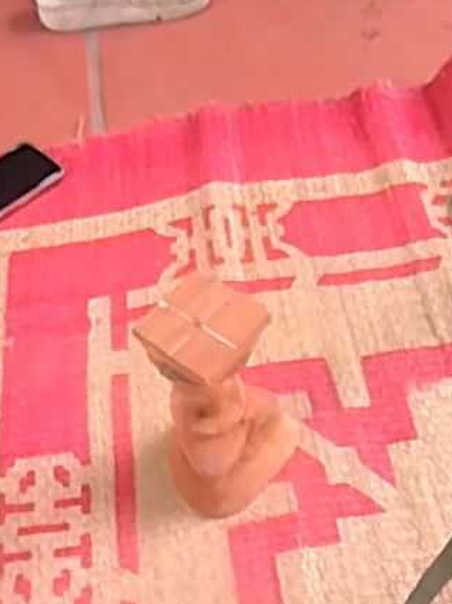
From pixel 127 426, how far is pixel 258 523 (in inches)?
6.13

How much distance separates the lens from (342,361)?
30.87 inches

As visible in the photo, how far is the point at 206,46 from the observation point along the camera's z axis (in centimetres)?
110.3

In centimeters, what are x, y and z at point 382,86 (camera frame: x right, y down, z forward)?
(18.6, -25.4, 98.3)

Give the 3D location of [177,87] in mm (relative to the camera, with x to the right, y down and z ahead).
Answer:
(-60, -268, 1065)

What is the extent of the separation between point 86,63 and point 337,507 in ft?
2.225

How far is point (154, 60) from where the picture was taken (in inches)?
42.88

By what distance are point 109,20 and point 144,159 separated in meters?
0.252

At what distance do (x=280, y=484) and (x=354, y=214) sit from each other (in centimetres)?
32.8

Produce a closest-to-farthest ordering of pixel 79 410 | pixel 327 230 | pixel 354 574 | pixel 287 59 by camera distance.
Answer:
pixel 354 574
pixel 79 410
pixel 327 230
pixel 287 59

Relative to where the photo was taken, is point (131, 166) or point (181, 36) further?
point (181, 36)

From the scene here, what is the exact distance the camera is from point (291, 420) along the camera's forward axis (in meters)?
0.744

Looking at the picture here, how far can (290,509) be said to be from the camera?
69.5cm

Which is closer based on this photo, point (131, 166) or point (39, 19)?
point (131, 166)

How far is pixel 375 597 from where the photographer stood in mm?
641

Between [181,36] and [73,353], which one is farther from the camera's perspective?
[181,36]

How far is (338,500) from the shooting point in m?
0.696

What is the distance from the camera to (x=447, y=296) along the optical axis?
2.664ft

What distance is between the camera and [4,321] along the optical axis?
2.720 ft

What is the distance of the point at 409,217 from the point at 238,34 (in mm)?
386

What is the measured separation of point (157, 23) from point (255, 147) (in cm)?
27.9

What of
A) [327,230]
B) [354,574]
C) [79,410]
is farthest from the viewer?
[327,230]

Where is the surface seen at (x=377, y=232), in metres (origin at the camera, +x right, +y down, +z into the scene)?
(0.161, -0.074, 0.873)
